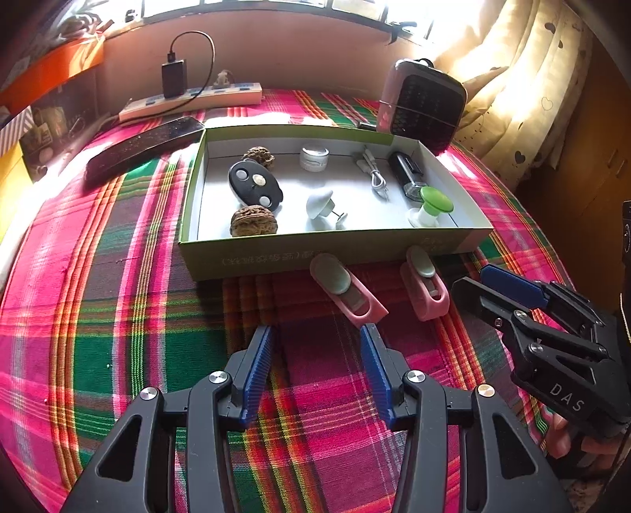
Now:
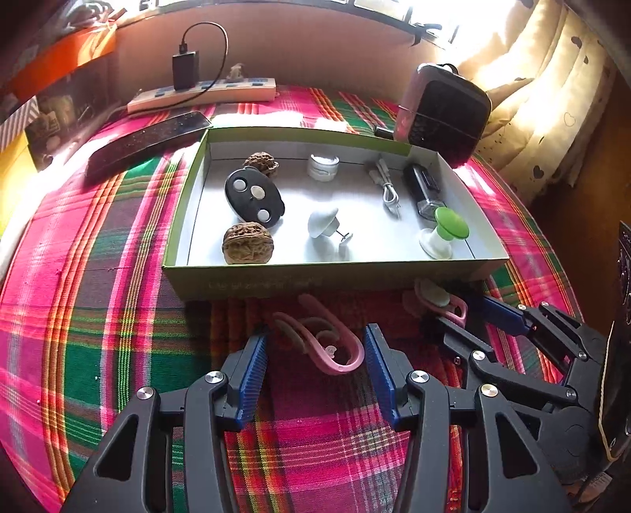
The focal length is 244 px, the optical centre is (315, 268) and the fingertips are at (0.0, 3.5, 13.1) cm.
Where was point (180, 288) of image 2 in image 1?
[194, 267]
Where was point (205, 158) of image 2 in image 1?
[204, 155]
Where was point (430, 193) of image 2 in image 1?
[414, 176]
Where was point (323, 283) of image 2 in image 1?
[326, 254]
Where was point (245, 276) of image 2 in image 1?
[256, 249]
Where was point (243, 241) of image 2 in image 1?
[251, 220]
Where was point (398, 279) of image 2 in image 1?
[392, 248]
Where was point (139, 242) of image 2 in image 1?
[145, 234]
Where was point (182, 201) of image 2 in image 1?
[189, 192]
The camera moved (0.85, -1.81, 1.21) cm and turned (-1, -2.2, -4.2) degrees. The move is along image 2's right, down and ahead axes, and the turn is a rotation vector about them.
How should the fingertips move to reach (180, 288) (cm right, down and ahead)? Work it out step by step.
Match in image 1: (194, 267)
Lens distortion: too large to triangulate
Depth ≈ 11.2 cm
Right of the camera ≈ -7.0 cm
Down from the camera ≈ 1.1 cm
Offset = (right, down, depth) - fingertips = (-7.0, 1.1, 11.2) - (0.0, 3.5, 13.1) = (-7.0, -2.4, -1.9) cm
If I closed now, would that point be between the fingertips? no
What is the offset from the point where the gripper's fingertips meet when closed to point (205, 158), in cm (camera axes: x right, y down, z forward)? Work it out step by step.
Match in image 1: (204, 155)
Lens distortion: noticeable, but triangulation still works here
With the camera's turn undone = (204, 155) rotated by (1, 2.2, 4.2) degrees = (223, 144)
Shift in x = 223 - 205 = 18 px
Pixels from centre = 223 - 315 = -92 px
Depth = (focal length · move right - pixels from centre · move ahead) / shift = (244 · 0.85 - (-92) · 1.21) / 18 = (207.4 - (-111.32)) / 18 = 318.72 / 18 = 17.7 cm
Right of the camera ≈ -9.4 cm
Down from the camera ≈ -9.4 cm
Offset = (right, down, depth) - fingertips = (-9.4, -9.4, 17.7) - (0.0, 3.5, 13.1) = (-9.4, -12.9, 4.6) cm
If I closed now, would that point be between the fingertips? no
